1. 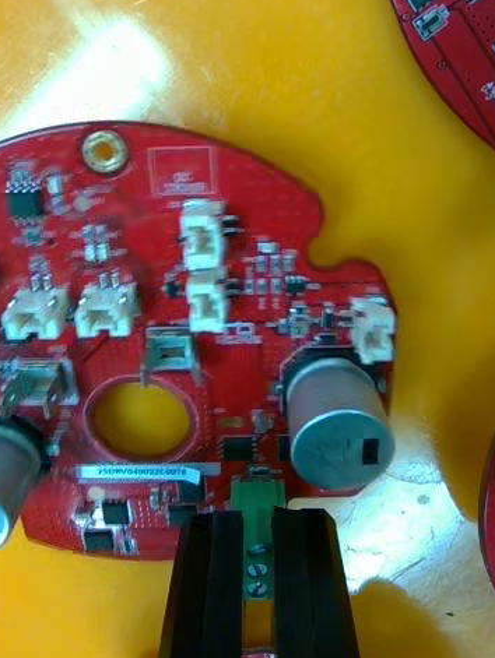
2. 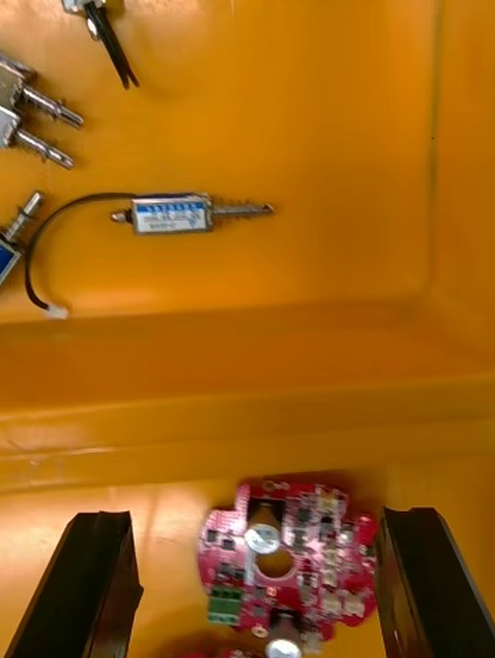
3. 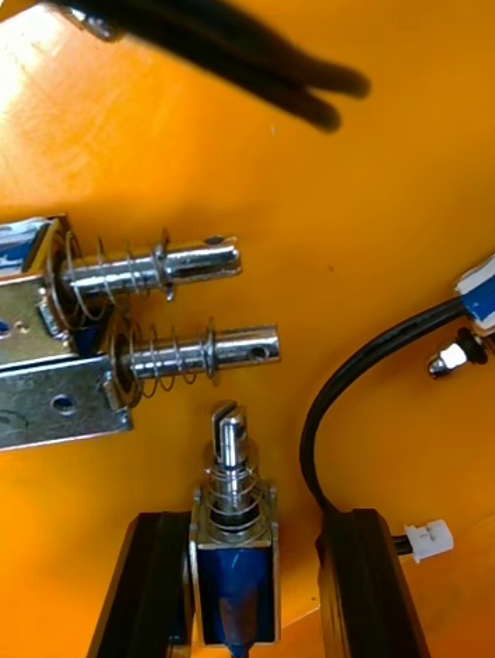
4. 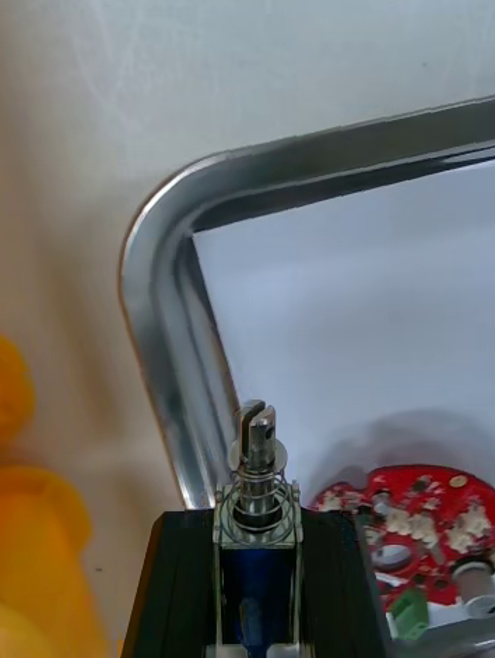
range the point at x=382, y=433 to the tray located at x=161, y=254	0.117 meters
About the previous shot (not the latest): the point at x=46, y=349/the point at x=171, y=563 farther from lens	The point at x=171, y=563
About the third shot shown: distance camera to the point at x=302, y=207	0.075 meters
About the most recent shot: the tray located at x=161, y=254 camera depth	0.160 meters
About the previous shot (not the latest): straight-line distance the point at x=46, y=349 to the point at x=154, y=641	0.042 meters
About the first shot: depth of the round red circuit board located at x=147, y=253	0.090 meters
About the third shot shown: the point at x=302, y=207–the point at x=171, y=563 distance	0.059 meters
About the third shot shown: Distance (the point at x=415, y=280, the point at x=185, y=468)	0.054 meters
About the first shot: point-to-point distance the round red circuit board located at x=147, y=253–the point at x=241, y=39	0.039 meters
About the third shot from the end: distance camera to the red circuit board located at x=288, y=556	0.272 meters
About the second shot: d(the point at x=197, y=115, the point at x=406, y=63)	0.082 meters
